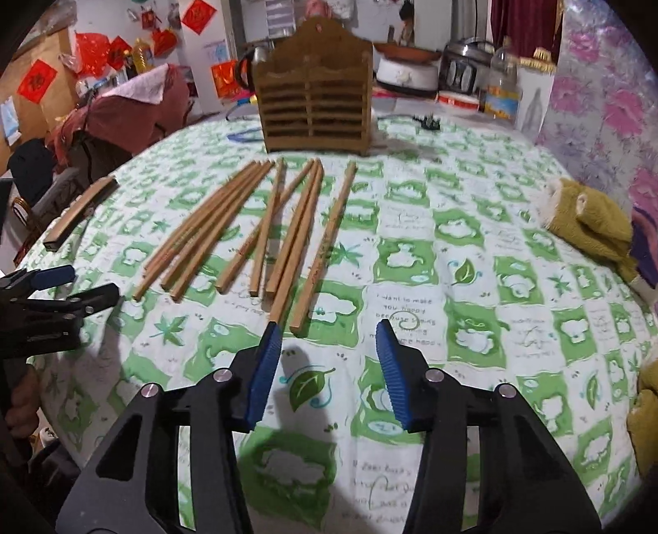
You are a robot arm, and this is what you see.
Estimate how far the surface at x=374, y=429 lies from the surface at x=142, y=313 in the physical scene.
Roughly 16.6 centimetres.
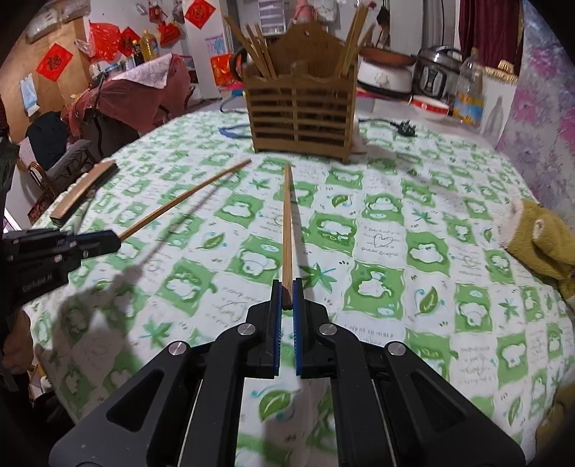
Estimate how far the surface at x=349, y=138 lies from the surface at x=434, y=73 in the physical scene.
Roughly 68.0 centimetres.
